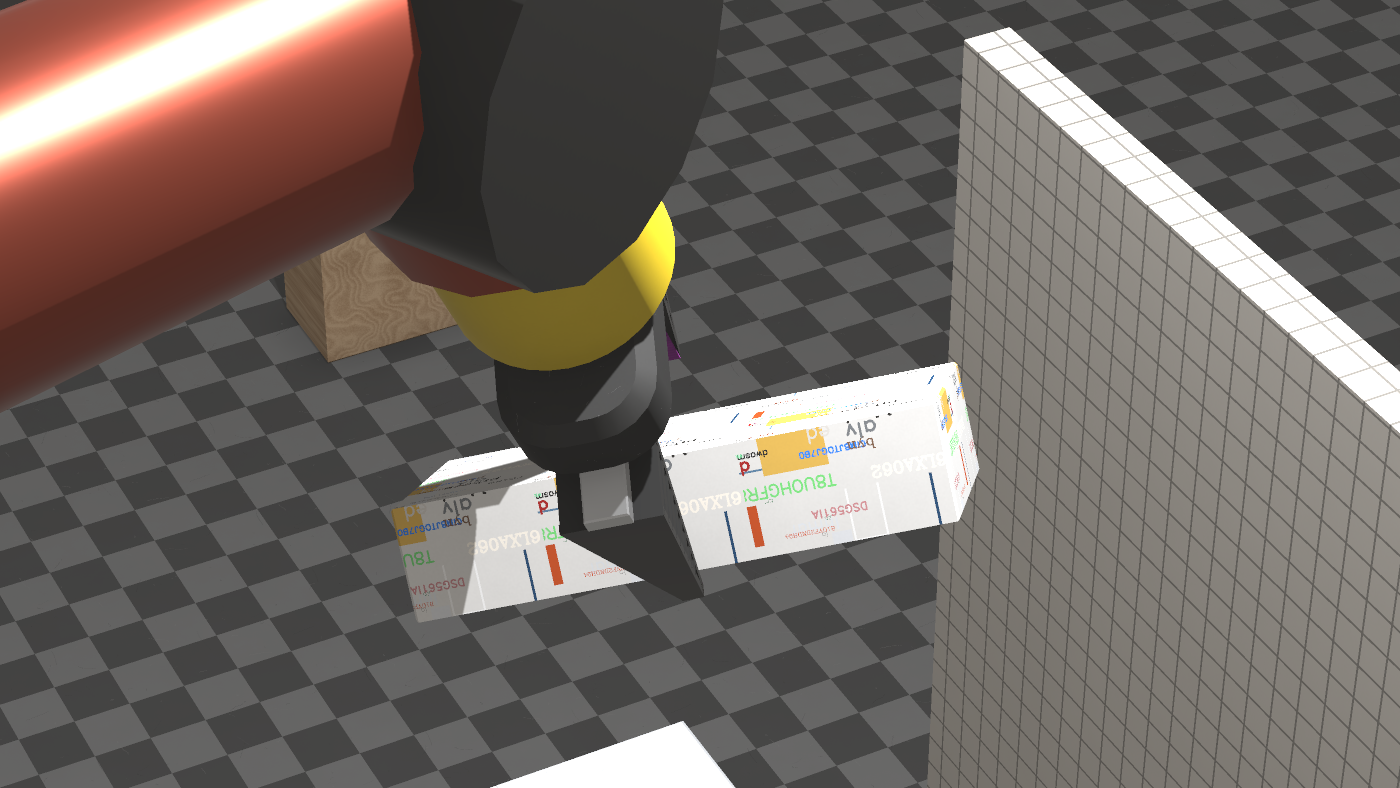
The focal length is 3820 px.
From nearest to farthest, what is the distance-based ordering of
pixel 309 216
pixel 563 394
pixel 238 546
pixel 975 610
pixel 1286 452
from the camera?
1. pixel 309 216
2. pixel 563 394
3. pixel 1286 452
4. pixel 975 610
5. pixel 238 546

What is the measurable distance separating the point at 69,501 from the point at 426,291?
33.6 centimetres

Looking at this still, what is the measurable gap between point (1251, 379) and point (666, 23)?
1.456ft

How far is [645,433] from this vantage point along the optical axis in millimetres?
1040

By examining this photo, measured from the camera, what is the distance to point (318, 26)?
859 mm

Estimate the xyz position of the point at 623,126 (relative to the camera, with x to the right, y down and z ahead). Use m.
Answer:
(-0.019, -0.065, 0.928)

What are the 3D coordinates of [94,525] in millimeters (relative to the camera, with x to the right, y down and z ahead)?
(-451, 98, 2842)

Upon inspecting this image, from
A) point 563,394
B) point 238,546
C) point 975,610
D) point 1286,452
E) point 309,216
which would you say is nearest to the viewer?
point 309,216

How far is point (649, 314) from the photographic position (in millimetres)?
1035

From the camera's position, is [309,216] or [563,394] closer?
[309,216]

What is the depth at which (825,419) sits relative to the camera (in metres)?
1.143

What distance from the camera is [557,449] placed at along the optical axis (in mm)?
1035

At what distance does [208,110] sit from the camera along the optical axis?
0.827 m

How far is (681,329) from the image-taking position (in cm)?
304.4

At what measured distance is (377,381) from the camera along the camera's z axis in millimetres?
2987

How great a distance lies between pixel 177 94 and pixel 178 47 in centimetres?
1.3

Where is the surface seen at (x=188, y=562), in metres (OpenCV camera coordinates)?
(-0.376, 0.124, 2.807)

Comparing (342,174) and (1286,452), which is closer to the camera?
(342,174)

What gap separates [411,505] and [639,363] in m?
0.143

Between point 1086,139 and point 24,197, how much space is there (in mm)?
663

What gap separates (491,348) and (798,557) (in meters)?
1.787

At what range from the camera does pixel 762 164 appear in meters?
3.237
